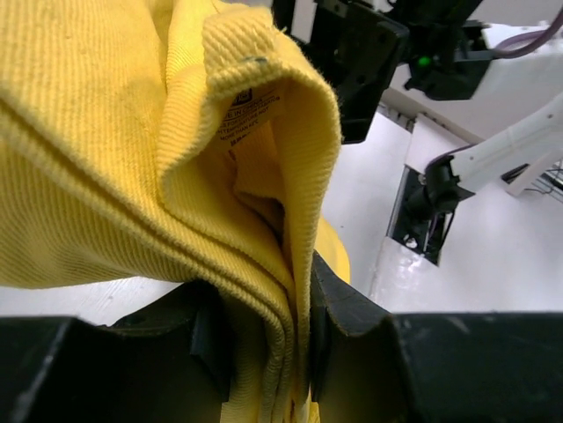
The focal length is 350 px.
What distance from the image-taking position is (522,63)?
1.213 feet

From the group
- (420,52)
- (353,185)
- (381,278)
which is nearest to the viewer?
(420,52)

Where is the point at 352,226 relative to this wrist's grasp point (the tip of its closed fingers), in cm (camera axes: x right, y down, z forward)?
(13.7, 0.4, 51.5)

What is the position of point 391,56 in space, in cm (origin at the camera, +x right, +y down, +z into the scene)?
(8.4, -12.5, 26.8)

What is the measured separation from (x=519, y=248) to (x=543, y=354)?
3.079ft

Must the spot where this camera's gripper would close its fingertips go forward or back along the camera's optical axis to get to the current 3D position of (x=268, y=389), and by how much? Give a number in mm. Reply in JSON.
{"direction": "back", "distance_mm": 47}

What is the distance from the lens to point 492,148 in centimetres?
54.2

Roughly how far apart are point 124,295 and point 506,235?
2.677 ft

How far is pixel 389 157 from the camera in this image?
78.3 centimetres

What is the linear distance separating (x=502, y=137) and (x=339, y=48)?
0.37 metres

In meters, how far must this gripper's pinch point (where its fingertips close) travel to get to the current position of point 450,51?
0.32

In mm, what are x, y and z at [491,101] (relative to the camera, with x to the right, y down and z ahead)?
(469, -259, 771)

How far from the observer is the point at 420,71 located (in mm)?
368

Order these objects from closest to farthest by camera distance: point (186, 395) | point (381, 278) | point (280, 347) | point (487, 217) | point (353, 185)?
point (186, 395) < point (280, 347) < point (381, 278) < point (353, 185) < point (487, 217)

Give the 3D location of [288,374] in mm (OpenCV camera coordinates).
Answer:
(1, 46, 101)

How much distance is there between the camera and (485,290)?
2.330 feet

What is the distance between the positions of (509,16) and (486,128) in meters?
0.26

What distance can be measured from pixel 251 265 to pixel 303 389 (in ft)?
0.15

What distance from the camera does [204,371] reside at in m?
0.09

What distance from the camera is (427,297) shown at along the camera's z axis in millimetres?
651

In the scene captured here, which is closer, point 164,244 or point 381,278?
point 164,244

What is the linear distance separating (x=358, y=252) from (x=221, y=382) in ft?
1.85

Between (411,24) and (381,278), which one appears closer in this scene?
(411,24)

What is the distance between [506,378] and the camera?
3.0cm

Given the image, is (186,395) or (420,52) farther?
(420,52)

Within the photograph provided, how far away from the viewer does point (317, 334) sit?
0.08 metres

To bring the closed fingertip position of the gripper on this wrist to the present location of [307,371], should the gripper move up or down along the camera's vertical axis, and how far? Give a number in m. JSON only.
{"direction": "down", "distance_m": 0.030}
